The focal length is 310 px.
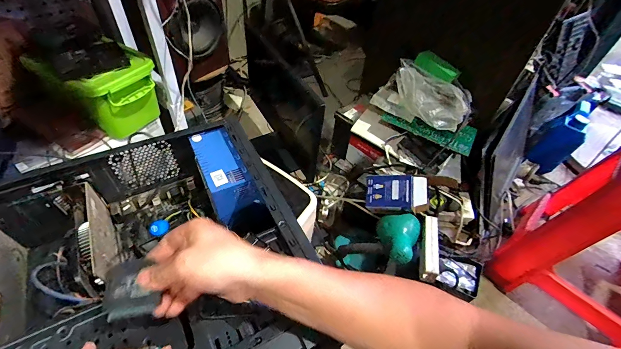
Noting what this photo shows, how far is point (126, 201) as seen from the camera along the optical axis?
1.933 ft

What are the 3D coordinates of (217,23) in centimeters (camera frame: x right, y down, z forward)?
(-29.8, -48.0, 97.6)

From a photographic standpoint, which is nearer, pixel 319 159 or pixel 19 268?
pixel 19 268

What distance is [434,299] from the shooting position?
31.1 cm

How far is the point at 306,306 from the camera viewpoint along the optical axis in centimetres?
29.9

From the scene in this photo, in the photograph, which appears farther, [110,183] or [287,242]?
[110,183]

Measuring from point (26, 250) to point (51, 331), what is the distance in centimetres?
30.3

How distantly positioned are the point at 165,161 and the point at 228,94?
0.841m

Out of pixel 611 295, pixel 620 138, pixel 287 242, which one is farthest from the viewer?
pixel 620 138

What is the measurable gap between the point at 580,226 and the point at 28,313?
108.4 centimetres

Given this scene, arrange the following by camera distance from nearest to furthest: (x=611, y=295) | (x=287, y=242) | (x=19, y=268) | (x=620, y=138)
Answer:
(x=287, y=242)
(x=19, y=268)
(x=611, y=295)
(x=620, y=138)

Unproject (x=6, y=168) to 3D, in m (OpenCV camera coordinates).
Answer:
(-0.675, -0.013, 0.681)

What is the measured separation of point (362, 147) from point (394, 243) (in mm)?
433

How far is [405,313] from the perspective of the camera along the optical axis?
29.6 cm

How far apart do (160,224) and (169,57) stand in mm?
454

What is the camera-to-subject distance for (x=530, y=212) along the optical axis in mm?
952

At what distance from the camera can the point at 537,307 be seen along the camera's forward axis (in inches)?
30.54

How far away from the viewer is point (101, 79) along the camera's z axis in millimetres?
709

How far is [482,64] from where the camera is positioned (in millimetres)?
876

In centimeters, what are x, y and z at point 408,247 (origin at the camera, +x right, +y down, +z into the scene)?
(22.5, 16.8, 70.6)

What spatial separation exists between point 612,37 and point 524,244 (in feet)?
1.786

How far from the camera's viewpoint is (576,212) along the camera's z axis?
0.684 m
